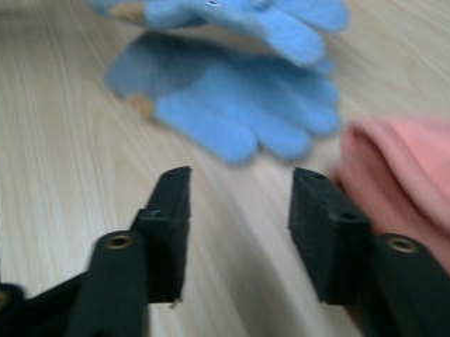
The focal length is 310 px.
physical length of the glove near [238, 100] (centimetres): 15
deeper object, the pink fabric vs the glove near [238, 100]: glove
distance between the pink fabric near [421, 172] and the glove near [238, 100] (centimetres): 10
